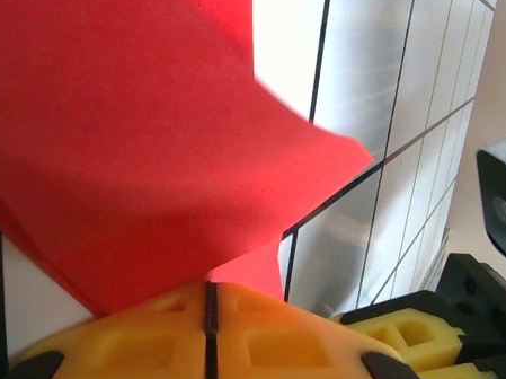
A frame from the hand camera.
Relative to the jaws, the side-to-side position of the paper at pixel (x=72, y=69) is 0.020 m to the left.
